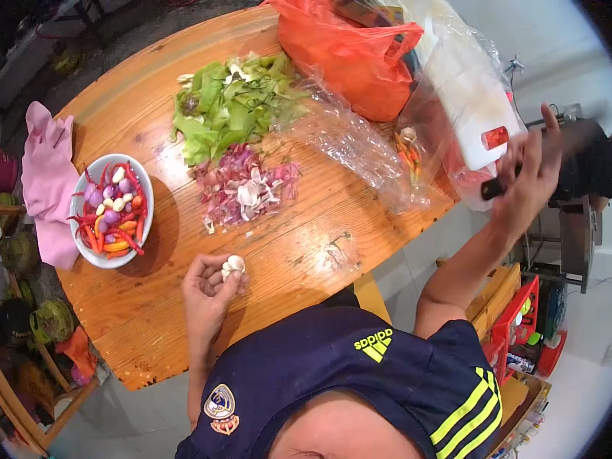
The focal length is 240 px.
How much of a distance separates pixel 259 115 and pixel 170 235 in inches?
8.52

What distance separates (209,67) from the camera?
27.9 cm

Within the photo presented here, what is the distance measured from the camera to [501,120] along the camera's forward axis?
303 mm

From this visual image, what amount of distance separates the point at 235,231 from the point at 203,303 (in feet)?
0.38

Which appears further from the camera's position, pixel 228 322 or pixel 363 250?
pixel 363 250

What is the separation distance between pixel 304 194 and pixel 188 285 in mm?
212

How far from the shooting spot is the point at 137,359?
278mm

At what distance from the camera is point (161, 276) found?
11.81 inches

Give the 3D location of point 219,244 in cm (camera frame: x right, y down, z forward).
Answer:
(-12.4, 2.2, 32.3)

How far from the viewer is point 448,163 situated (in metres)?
0.38

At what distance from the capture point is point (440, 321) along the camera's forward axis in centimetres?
29.6

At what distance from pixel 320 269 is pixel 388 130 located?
28.2 centimetres

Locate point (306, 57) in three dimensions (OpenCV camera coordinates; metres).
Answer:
(0.005, -0.271, 0.298)

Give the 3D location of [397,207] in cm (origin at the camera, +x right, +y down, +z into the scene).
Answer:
(16.2, -3.8, 39.2)

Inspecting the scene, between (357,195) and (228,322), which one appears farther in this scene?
(357,195)

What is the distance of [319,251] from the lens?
36.2 cm

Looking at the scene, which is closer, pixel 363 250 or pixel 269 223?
pixel 269 223

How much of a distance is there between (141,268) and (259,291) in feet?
0.62

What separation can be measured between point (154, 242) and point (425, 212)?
470mm

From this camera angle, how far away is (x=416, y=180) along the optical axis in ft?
1.28

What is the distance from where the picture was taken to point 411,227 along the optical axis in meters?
0.40
